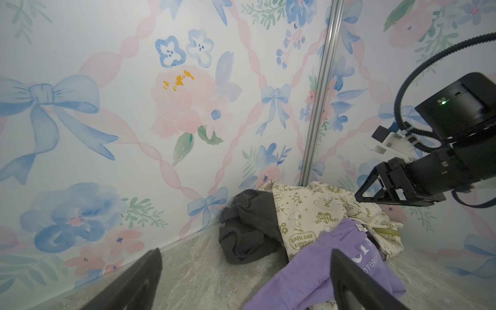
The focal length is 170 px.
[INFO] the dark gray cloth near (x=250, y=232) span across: 158 millimetres
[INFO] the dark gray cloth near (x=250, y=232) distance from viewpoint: 443 millimetres
